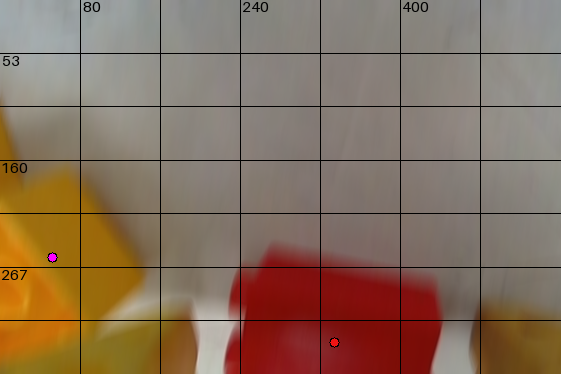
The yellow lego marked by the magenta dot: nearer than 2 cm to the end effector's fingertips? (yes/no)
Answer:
no
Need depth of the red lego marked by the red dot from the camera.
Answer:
8.2 cm
